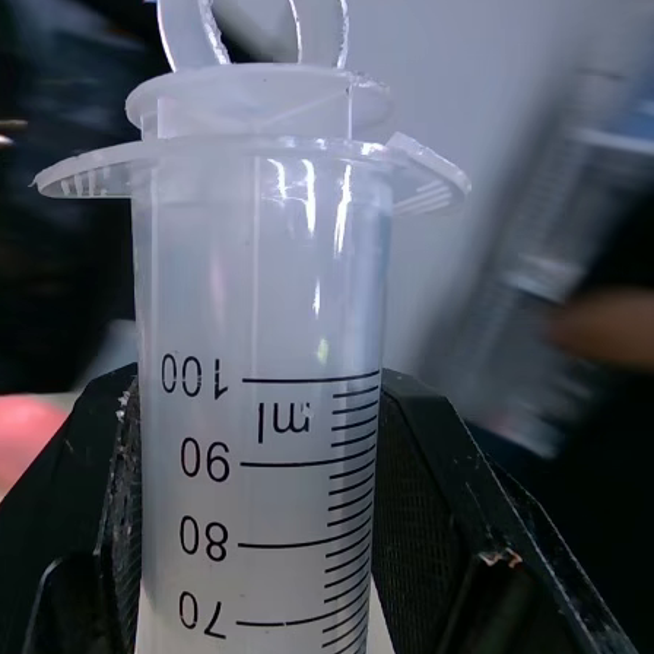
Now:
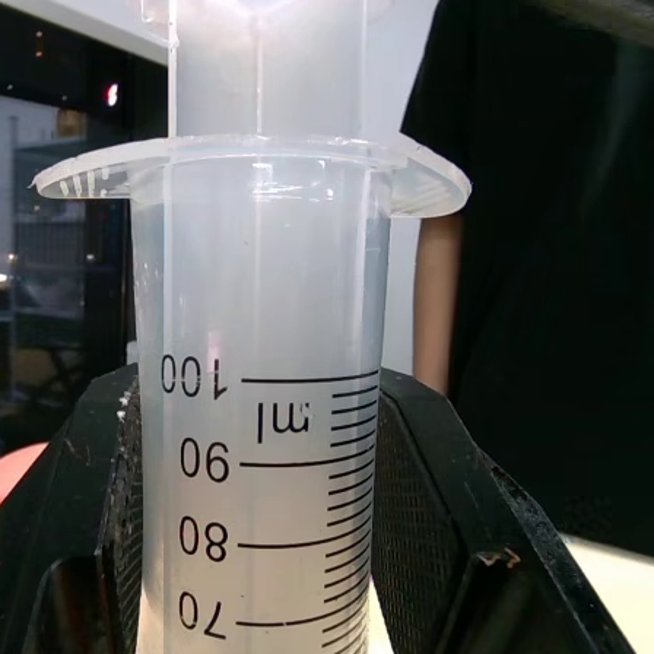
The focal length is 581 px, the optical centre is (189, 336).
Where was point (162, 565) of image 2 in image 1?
moved
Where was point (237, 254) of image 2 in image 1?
moved
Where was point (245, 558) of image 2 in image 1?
moved
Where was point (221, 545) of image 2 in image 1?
moved
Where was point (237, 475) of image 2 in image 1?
moved
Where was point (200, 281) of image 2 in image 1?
moved
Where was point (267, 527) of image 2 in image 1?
moved
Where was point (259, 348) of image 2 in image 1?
moved
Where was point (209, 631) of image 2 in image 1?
moved
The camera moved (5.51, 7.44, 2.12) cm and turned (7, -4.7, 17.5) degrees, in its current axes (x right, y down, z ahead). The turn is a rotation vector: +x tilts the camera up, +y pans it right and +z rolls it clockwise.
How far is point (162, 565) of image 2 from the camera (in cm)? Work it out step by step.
Same point in image 1: it moved, so can't triangulate
Depth by eye ≈ 8.0 cm
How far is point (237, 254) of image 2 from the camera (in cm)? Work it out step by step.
Same point in image 1: it moved, so can't triangulate
Depth by eye ≈ 7.1 cm
